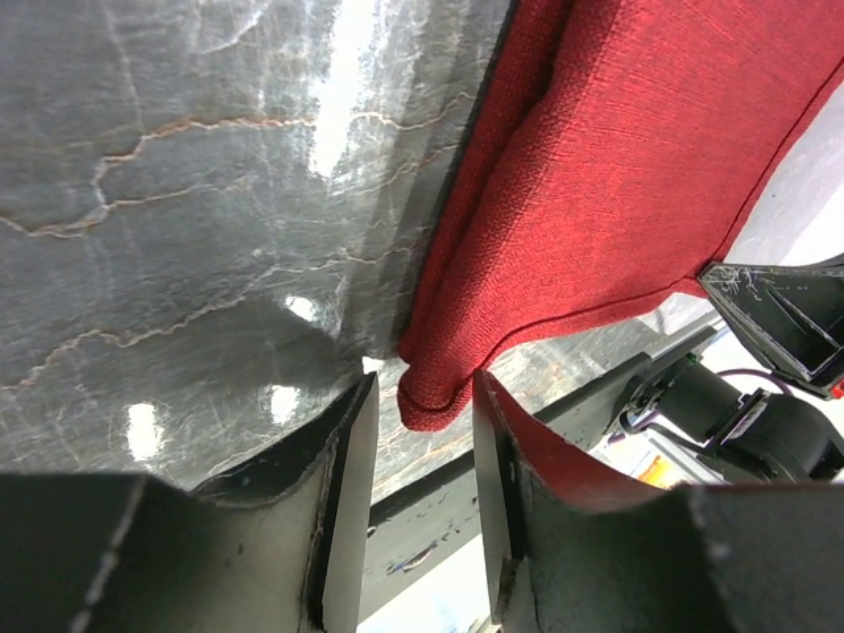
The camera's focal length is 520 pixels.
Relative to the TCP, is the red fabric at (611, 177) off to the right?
yes

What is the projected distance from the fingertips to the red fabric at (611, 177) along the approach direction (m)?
0.056

